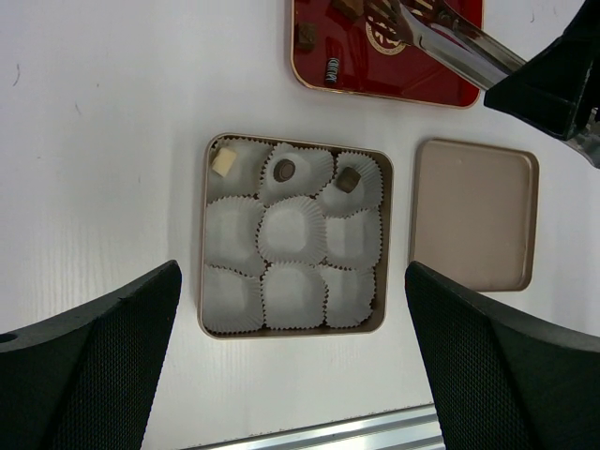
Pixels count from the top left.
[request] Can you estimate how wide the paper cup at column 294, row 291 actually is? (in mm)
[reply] About 63 mm.
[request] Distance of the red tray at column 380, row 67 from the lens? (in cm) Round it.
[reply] About 42 cm.
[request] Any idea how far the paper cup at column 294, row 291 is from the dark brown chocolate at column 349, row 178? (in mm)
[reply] About 131 mm.
